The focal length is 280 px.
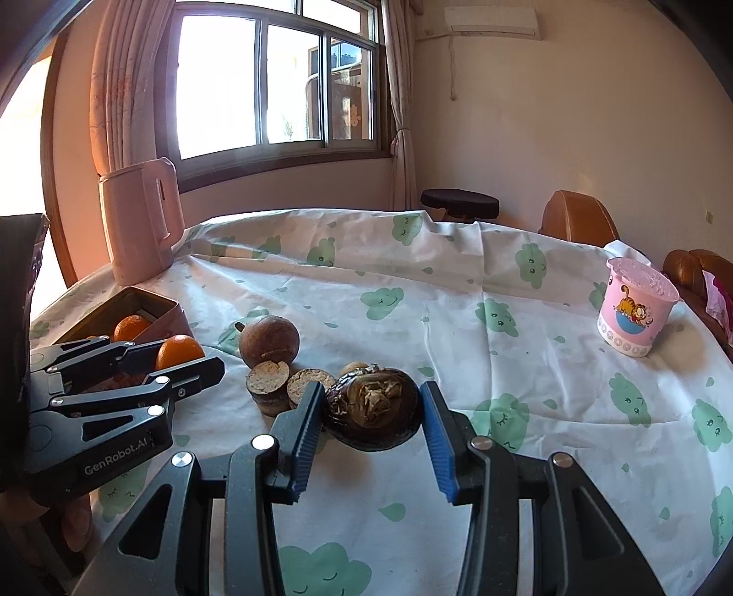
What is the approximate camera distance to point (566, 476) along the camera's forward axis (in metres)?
0.054

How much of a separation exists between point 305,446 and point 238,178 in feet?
4.765

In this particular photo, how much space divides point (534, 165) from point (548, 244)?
2.081 meters

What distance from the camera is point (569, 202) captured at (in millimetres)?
985

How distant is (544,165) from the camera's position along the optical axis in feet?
5.487

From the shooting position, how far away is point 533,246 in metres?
0.322

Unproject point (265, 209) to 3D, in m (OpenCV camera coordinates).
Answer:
(-0.562, -0.577, 1.373)

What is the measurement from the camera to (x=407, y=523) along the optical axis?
0.386 ft

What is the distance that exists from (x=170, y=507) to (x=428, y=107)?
2710mm

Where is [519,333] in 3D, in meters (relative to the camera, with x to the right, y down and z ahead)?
(0.149, 0.017, 0.251)

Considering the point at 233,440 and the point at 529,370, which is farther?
the point at 529,370

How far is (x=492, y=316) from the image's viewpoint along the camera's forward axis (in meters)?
0.274

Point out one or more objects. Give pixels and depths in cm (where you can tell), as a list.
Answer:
- window (270,77)
- dark fruit (374,415): 10.0 cm

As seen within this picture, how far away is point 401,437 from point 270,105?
5.739 ft

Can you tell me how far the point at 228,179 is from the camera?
1128mm

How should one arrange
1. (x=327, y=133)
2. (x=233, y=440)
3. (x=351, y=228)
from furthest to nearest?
1. (x=327, y=133)
2. (x=351, y=228)
3. (x=233, y=440)

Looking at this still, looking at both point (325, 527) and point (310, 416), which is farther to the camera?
point (325, 527)

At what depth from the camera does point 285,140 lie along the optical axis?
139.3 centimetres
